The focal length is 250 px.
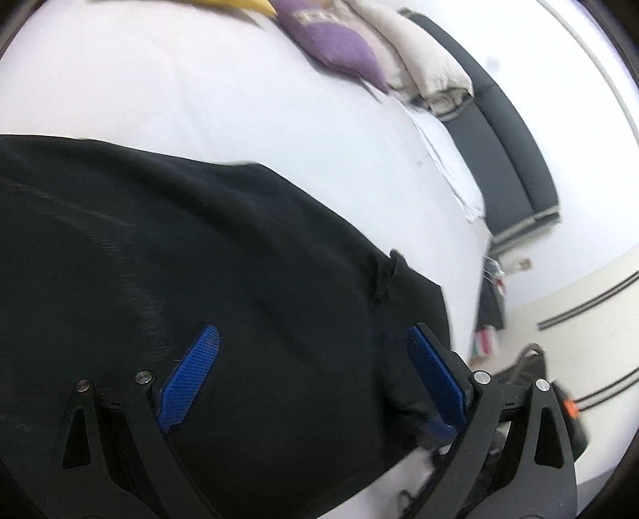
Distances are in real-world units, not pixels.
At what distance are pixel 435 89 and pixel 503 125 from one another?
738 millimetres

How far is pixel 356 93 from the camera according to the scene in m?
0.635

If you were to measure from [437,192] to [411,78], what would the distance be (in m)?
0.857

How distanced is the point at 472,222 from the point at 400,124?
2.320 feet

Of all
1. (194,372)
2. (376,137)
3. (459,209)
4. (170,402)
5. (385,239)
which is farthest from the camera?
(459,209)

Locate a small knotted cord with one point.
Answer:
[382, 280]

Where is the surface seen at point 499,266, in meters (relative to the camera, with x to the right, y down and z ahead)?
(1.433, 0.050, 1.513)

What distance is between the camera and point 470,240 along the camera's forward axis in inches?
36.68

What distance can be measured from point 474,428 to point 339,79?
2.676 ft

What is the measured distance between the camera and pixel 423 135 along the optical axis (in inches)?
45.94

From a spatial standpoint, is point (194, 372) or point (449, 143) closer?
point (194, 372)

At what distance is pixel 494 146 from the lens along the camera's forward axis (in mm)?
1308

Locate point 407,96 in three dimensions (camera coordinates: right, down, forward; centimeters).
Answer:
(55.6, -97.8, 116.8)

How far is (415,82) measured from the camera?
3.518 feet

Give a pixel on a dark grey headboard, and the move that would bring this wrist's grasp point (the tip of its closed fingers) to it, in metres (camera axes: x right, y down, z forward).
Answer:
(503, 131), offset (1.417, -0.994, 1.115)

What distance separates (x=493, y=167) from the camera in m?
1.348

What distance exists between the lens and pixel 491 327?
1327 millimetres

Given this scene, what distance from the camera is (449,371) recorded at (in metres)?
0.072

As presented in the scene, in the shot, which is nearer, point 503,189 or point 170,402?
point 170,402
